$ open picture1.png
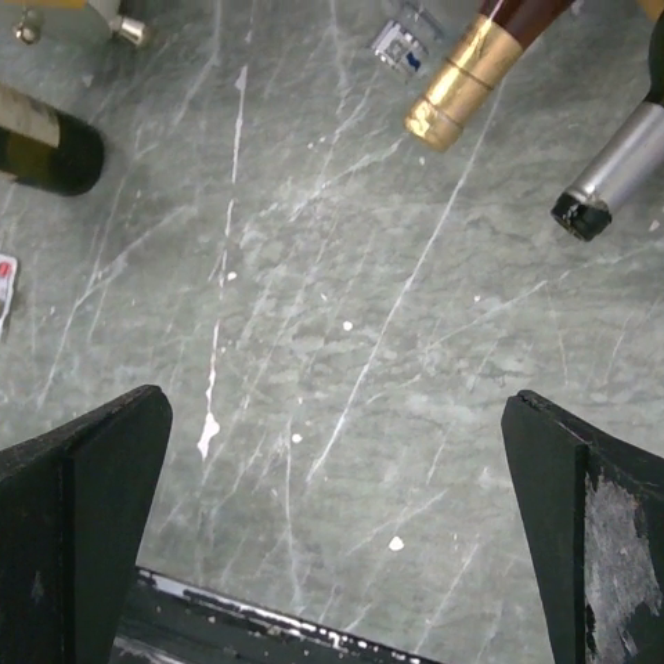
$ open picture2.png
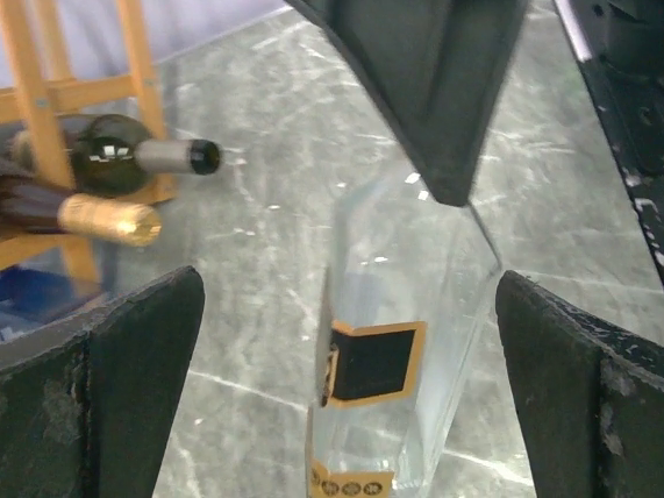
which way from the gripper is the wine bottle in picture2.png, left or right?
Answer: left
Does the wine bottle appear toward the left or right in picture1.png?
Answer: right
